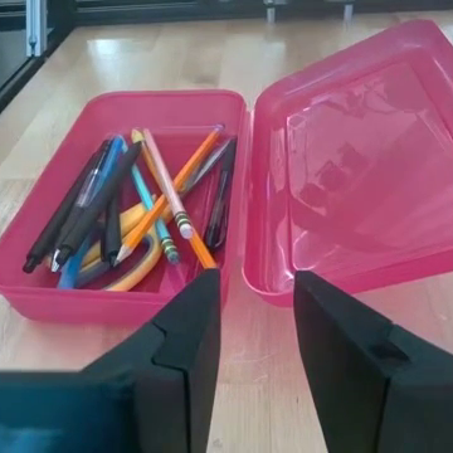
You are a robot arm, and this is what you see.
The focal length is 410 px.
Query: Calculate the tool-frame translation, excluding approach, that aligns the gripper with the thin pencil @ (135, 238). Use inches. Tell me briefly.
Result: Go 2.5 inches to the left and 1.5 inches down.
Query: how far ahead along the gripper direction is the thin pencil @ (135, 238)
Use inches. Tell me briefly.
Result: Estimated 5.3 inches.
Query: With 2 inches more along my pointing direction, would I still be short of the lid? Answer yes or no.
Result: Yes
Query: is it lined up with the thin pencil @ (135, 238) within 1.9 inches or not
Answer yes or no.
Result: No
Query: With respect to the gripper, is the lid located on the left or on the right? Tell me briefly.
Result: Right!
